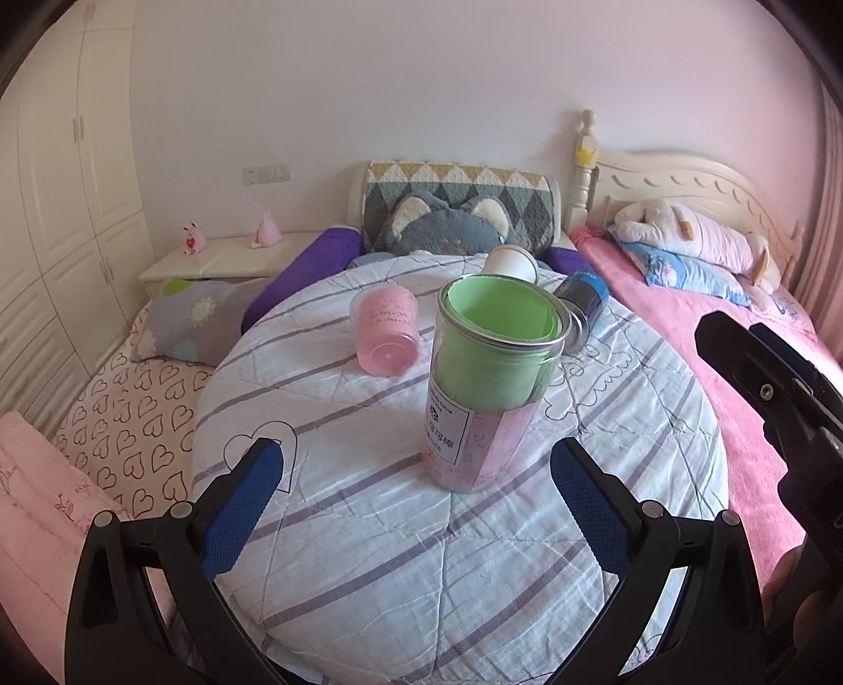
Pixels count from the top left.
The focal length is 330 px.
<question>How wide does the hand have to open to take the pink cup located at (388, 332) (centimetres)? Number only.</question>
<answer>5.7</answer>
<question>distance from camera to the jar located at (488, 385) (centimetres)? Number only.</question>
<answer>14.6</answer>
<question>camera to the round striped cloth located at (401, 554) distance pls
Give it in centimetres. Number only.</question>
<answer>16.9</answer>
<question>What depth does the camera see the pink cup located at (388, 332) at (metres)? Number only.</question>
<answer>0.268</answer>
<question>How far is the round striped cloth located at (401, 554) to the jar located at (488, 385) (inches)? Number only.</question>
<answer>4.7</answer>
